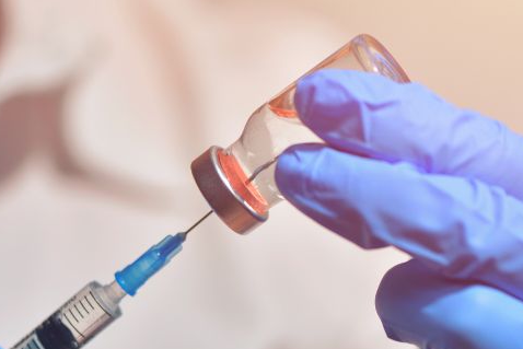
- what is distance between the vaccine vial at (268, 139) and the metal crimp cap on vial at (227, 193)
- 0.9in
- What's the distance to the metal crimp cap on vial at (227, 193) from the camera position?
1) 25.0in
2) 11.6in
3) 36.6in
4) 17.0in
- 2) 11.6in
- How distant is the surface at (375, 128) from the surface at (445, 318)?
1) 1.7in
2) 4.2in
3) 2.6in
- 1) 1.7in
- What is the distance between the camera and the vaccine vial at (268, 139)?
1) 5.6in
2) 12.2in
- 2) 12.2in
